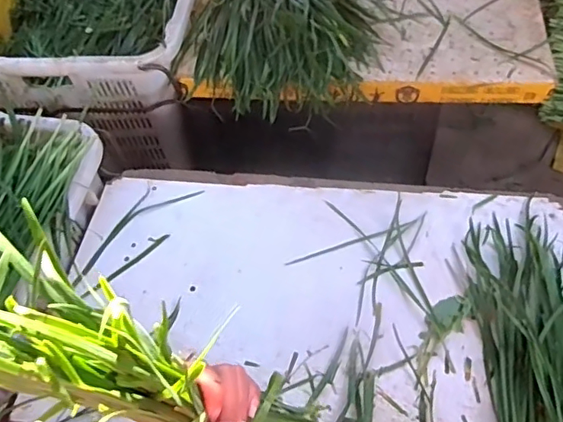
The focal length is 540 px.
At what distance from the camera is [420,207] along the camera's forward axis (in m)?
0.747

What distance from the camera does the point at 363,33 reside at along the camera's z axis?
94.6cm

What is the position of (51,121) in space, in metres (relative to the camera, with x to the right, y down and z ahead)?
(-0.327, -0.127, 0.781)

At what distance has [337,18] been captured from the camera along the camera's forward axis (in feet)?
2.967

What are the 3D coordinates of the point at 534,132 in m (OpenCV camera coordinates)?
(0.545, -0.167, 1.144)

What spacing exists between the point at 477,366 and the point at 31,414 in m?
0.521

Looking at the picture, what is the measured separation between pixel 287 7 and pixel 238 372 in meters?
0.729

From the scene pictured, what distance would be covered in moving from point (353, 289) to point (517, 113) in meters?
0.727

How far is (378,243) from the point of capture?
0.722 metres

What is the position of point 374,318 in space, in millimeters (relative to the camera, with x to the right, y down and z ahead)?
(115, 132, 661)

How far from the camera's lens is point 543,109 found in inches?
45.47

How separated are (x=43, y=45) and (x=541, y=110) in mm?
1027

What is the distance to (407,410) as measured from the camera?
60.0cm

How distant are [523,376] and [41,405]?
0.555m

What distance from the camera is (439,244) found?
2.331 feet

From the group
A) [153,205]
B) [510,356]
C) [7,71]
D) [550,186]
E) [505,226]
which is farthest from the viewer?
[550,186]

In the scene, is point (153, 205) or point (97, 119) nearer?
point (153, 205)

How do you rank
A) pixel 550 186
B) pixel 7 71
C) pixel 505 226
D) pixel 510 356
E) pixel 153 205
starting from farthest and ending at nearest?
pixel 550 186, pixel 7 71, pixel 153 205, pixel 505 226, pixel 510 356

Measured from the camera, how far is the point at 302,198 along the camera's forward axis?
0.781m

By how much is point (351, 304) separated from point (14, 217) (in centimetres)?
43.8

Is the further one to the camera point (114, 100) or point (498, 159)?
point (498, 159)

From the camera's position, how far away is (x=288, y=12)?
0.915 metres
